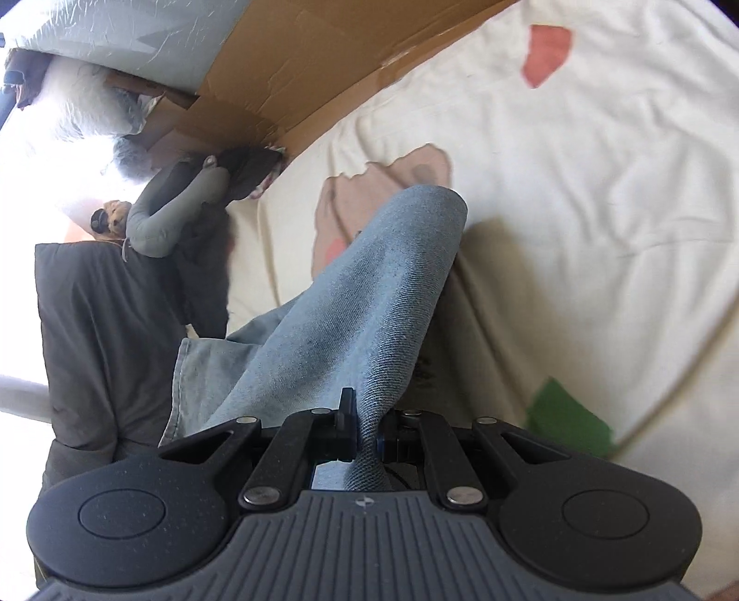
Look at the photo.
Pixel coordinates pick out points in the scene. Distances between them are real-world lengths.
From the point at (552, 150) to the point at (573, 396) it is 15.9 cm.
The point at (647, 356) has a depth from the camera of 13.3 cm.
The estimated depth of the point at (573, 396) from the camera is 16.0 cm.
From where the picture was taken, the point at (591, 94) is about 17.2 cm away.
